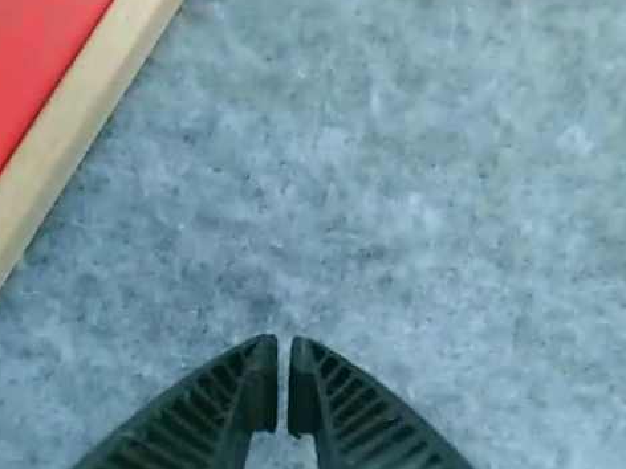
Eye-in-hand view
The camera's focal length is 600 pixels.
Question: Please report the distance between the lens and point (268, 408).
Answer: 119 mm

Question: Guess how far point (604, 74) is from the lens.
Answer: 146 mm

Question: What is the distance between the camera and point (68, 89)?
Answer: 130 mm

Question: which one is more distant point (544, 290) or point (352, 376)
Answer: point (544, 290)

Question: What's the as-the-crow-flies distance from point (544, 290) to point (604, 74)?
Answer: 55 mm

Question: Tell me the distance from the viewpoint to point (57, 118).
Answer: 129 mm

